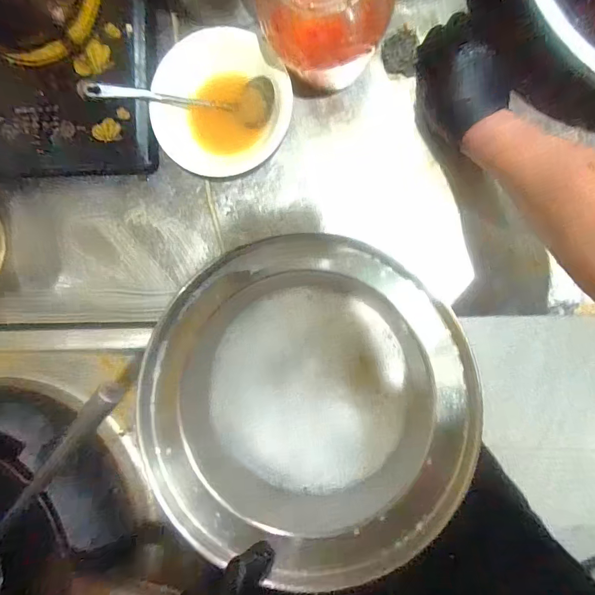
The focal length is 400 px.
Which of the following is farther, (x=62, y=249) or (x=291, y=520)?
(x=62, y=249)

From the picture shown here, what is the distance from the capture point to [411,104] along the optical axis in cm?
49.1

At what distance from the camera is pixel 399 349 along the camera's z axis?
433 millimetres

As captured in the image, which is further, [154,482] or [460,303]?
[460,303]

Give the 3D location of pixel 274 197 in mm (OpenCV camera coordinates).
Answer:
(-30, -129, 514)

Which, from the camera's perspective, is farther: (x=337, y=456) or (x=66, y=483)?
(x=66, y=483)

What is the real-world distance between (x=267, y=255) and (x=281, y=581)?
290 millimetres

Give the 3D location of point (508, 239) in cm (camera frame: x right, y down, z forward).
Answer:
(25.8, -7.0, 48.7)

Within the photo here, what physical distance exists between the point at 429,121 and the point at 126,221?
0.413 m

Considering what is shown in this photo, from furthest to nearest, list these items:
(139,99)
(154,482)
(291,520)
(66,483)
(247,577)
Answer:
(66,483) > (139,99) > (291,520) > (154,482) > (247,577)

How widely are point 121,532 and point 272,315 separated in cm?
40.9

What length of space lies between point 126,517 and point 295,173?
54.2 centimetres

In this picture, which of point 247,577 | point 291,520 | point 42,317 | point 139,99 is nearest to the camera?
point 247,577

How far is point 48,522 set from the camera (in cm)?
50.8

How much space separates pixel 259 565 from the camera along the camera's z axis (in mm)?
329

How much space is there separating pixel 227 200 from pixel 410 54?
284 mm

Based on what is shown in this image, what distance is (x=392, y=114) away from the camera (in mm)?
500

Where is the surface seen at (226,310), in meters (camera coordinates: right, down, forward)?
(-0.077, 0.014, 0.429)

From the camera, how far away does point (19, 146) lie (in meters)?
0.499

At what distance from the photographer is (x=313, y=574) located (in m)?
0.330

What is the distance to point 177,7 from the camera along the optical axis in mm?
502

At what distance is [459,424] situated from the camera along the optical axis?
0.344 m

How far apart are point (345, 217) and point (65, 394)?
48.5cm
